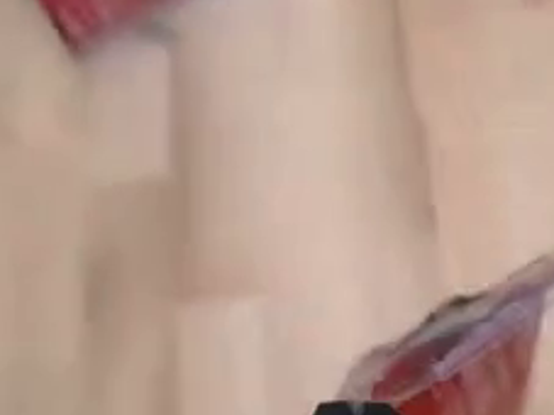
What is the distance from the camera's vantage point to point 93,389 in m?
0.391

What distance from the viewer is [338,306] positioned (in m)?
0.393

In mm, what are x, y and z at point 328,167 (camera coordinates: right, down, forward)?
(28, -21, 432)

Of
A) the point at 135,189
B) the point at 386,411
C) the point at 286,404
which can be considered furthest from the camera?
the point at 135,189

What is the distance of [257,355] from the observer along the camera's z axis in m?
0.387

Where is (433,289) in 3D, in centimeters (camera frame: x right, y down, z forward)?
(7.8, 4.1, 39.1)

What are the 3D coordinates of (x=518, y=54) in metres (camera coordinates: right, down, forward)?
(0.135, -0.084, 0.447)

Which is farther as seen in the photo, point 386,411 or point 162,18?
point 162,18

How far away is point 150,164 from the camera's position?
0.450 meters

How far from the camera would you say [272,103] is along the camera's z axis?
457mm

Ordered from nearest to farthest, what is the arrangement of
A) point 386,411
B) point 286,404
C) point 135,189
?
point 386,411 → point 286,404 → point 135,189

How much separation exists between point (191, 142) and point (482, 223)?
167mm

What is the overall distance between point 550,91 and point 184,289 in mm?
224

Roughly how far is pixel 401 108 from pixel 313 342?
143mm

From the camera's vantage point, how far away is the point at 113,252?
42.7cm

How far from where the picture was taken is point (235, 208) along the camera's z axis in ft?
1.404

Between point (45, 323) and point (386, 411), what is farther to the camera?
point (45, 323)

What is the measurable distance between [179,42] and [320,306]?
194 millimetres

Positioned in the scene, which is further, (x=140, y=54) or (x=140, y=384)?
(x=140, y=54)

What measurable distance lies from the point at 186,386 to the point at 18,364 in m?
0.092

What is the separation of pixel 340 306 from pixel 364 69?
144 millimetres

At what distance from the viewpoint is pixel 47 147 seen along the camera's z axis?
0.468 metres

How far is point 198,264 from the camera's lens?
1.364ft
